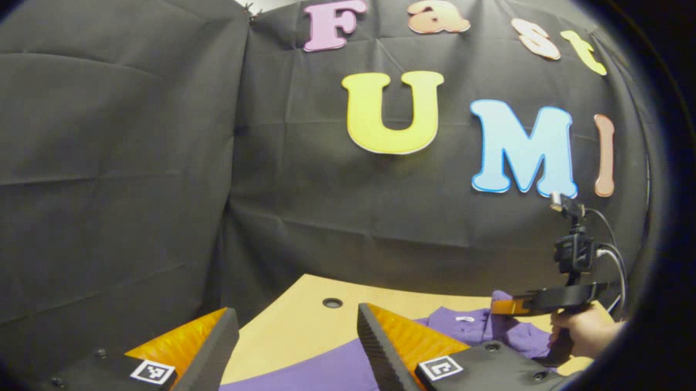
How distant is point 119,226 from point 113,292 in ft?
0.86

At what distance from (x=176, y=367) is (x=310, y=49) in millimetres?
1210

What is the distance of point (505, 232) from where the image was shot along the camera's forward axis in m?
0.68

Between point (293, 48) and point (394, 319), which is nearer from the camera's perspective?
point (394, 319)

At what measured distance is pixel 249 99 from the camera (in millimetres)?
1055

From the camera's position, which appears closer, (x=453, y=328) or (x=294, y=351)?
(x=294, y=351)

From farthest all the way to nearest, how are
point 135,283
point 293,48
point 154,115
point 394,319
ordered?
point 293,48 → point 154,115 → point 135,283 → point 394,319

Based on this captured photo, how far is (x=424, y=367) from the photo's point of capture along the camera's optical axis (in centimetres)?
7.1

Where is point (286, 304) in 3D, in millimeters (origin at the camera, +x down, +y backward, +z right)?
(333, -587, -150)

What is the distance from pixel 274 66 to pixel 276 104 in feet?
0.85

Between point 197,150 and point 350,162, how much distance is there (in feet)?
2.10

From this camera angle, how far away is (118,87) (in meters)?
0.48

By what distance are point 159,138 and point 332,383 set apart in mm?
1004

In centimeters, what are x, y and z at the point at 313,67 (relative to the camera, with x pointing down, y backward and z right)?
(-63.3, -94.3, -12.4)

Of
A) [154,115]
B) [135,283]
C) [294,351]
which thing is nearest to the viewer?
[294,351]

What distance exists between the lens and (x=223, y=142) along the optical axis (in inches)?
40.56

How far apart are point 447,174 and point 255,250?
834mm

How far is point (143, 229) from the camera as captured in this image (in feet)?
2.09

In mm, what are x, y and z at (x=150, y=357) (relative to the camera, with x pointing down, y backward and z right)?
(84, -59, -81)

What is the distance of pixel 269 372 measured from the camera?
0.33 metres

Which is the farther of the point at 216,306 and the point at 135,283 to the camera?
the point at 216,306

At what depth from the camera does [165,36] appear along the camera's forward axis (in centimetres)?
61.2

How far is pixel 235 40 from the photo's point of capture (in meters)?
1.03
